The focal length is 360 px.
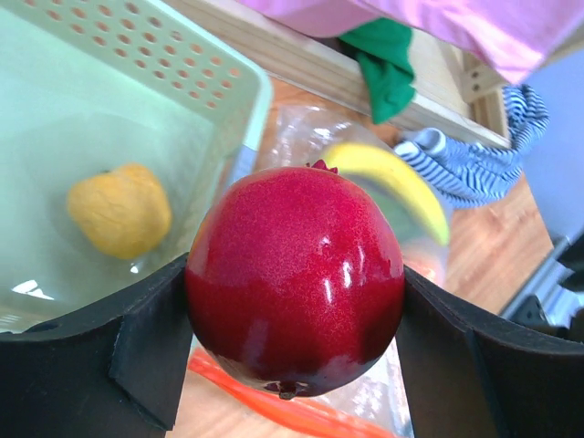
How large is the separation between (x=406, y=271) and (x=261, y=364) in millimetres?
62

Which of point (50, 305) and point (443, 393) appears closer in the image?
point (443, 393)

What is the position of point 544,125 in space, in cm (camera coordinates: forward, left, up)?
(59.5, -41.7, 16.4)

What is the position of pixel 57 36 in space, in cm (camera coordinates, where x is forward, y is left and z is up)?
(26.0, 17.7, 13.7)

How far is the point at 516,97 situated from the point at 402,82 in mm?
345

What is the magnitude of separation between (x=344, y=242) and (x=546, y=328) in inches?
20.44

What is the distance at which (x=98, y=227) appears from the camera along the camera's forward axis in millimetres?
213

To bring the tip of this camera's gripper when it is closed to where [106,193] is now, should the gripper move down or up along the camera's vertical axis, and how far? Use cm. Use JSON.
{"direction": "up", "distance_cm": 3.5}

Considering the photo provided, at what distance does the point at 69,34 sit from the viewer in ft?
0.840

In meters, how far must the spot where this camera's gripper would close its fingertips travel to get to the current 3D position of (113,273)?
0.166

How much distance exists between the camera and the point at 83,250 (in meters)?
0.244

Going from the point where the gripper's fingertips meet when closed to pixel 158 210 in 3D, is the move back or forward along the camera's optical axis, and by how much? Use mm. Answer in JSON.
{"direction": "forward", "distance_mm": 80}

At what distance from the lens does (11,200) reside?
0.228m

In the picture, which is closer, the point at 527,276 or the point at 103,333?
the point at 103,333

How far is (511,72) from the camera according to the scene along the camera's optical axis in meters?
0.203

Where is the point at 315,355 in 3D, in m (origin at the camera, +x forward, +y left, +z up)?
(0.094, -0.005, -0.035)

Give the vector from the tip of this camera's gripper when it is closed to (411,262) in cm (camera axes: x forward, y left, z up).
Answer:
(18.2, -10.7, -1.9)

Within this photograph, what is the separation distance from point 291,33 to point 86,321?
0.314 m

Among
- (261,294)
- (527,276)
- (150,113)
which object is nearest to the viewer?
(261,294)

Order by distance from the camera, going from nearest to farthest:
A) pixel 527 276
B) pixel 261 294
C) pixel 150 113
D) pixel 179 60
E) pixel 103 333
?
pixel 103 333 → pixel 261 294 → pixel 179 60 → pixel 150 113 → pixel 527 276

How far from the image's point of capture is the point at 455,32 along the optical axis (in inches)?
7.64

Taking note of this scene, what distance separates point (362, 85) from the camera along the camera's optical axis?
380mm

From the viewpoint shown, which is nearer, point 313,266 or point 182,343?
point 313,266

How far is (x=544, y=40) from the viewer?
0.190 meters

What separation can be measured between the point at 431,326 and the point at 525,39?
18.0cm

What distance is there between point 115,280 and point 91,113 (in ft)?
0.413

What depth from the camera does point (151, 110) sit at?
0.950ft
